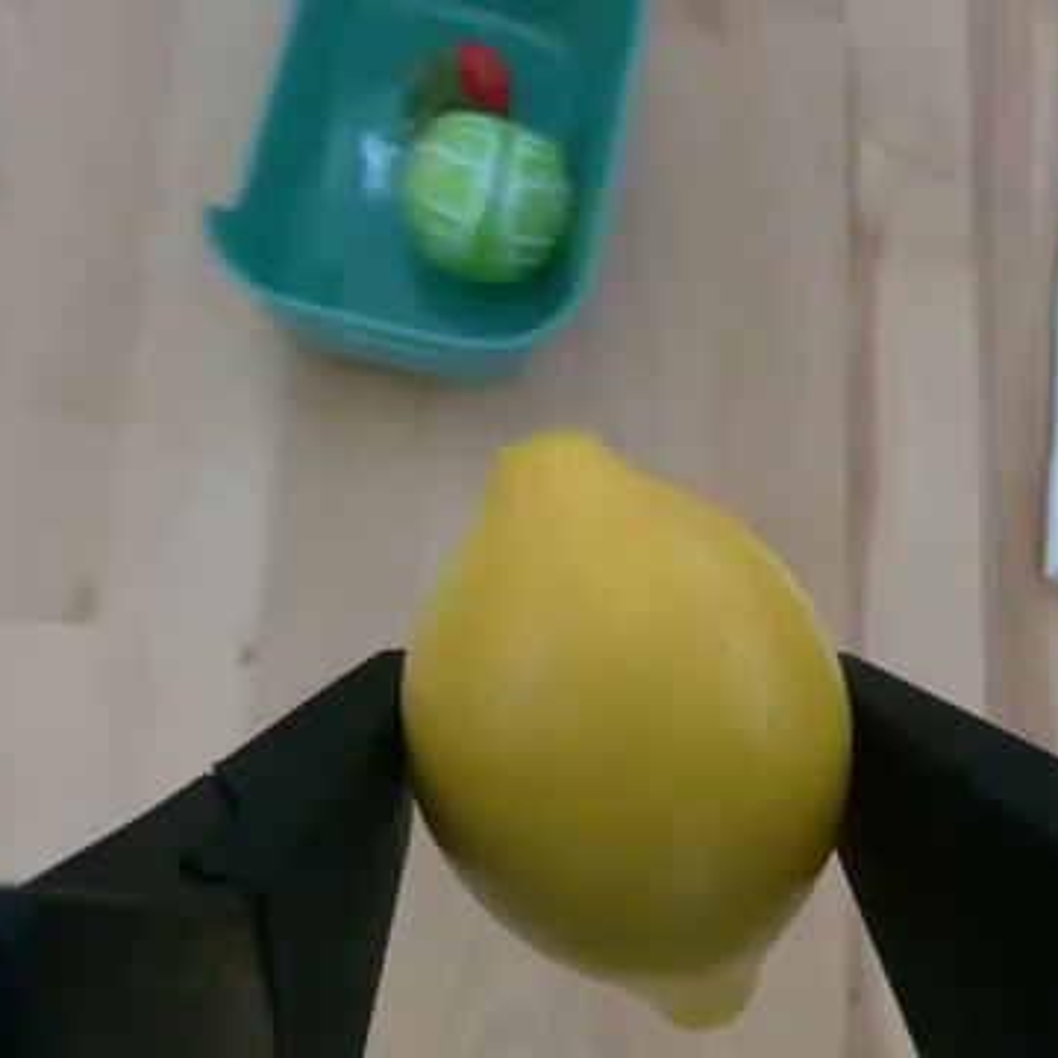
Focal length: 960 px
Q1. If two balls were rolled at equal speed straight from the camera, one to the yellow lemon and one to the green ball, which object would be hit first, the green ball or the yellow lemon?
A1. the yellow lemon

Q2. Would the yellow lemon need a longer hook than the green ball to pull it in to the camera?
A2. no

